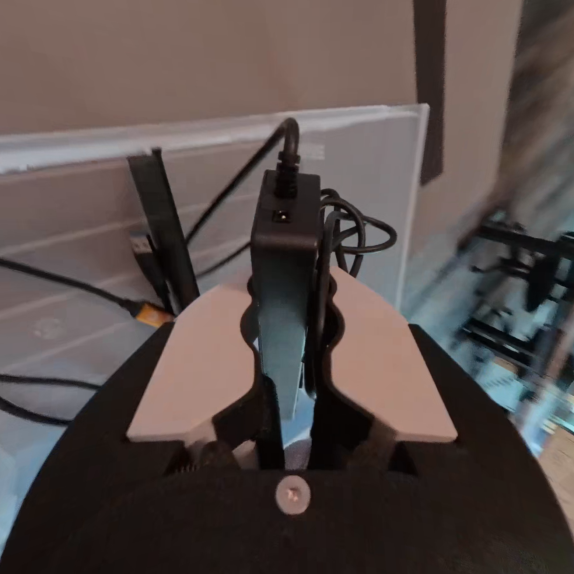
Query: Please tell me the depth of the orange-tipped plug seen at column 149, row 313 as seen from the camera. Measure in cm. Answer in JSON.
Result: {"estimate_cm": 21.2}
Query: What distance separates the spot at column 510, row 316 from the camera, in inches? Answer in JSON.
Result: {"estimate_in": 137.0}
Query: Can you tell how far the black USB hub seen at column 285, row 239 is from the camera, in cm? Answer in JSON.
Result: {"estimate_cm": 9.7}
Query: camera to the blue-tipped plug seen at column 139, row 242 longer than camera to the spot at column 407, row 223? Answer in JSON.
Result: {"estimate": false}
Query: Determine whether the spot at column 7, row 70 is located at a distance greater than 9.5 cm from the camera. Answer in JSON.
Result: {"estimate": true}
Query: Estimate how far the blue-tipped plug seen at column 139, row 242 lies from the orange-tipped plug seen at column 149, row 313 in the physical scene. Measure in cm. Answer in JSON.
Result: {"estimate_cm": 5.1}
